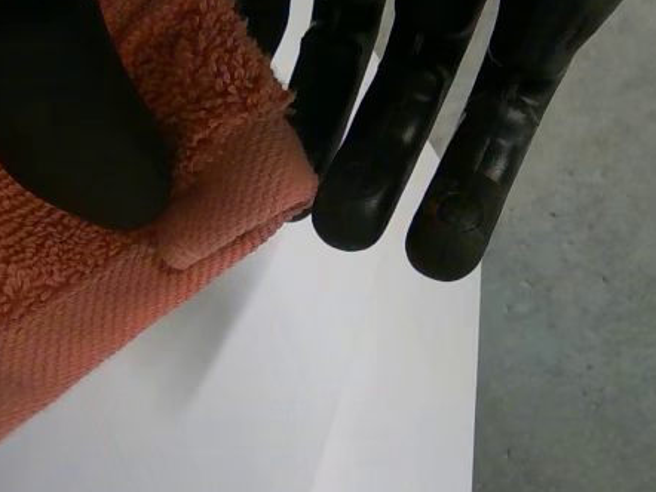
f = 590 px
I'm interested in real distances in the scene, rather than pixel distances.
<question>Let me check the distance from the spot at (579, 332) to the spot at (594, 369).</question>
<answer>55 millimeters</answer>
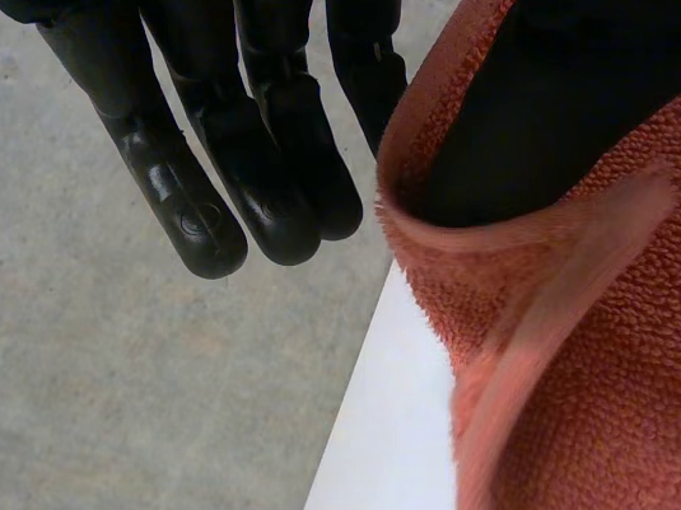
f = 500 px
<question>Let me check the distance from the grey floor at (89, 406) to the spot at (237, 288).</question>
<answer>175 millimeters</answer>
